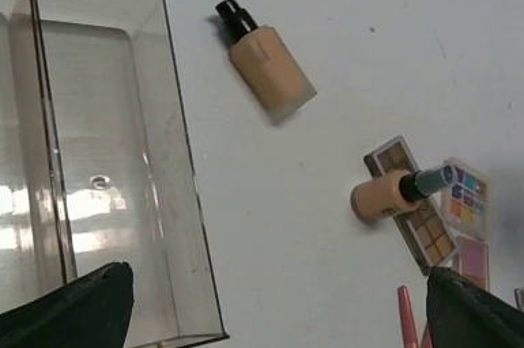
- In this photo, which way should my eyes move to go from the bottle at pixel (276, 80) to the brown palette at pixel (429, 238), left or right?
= right
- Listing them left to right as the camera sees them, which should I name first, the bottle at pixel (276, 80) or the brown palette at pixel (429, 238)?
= the bottle
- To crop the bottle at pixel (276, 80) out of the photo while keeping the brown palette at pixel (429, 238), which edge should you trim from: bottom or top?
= top
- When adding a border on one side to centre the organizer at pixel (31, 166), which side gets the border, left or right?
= left
